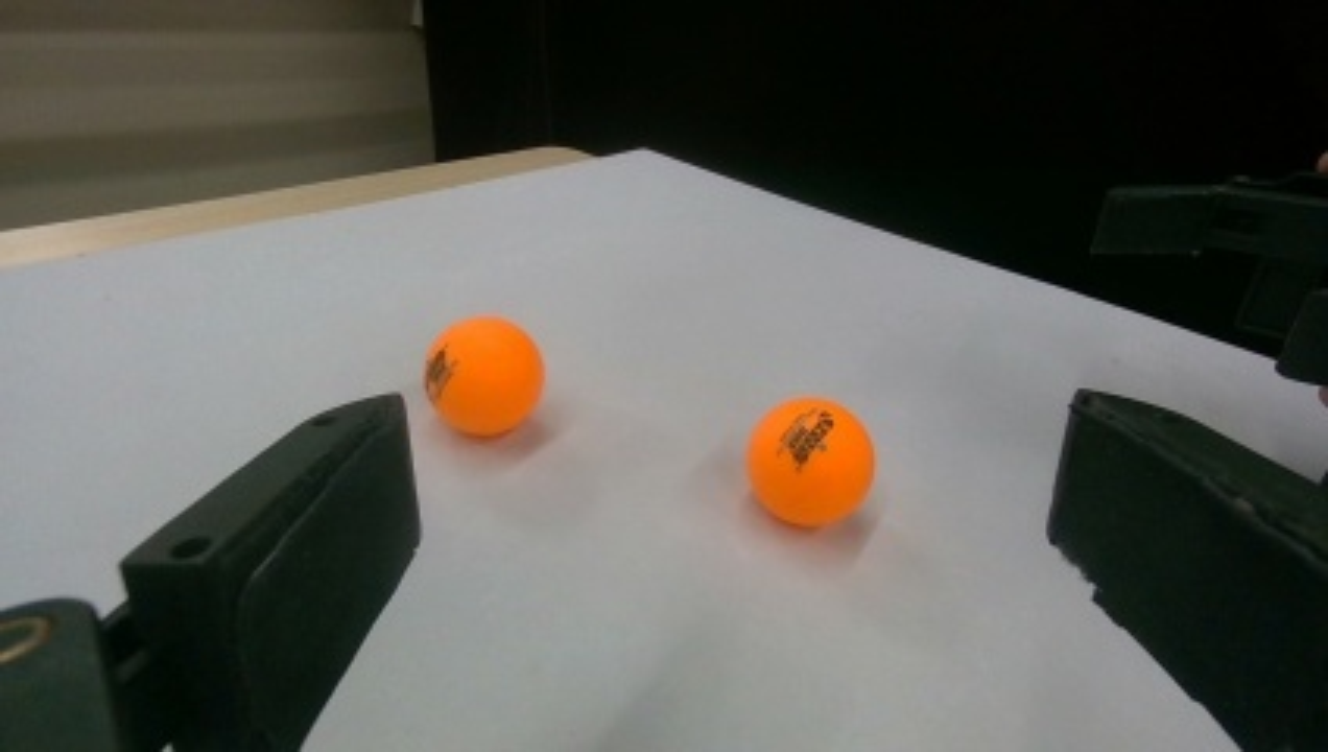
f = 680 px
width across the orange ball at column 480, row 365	4 centimeters
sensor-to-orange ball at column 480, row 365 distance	21 centimeters
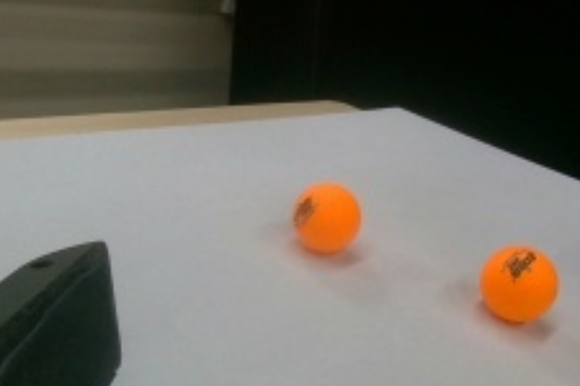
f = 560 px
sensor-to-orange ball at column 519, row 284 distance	28 centimeters
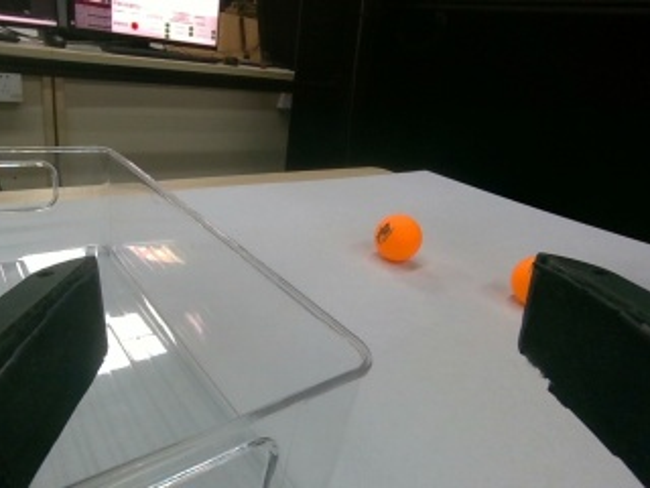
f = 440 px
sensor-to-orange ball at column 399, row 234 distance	36 centimeters
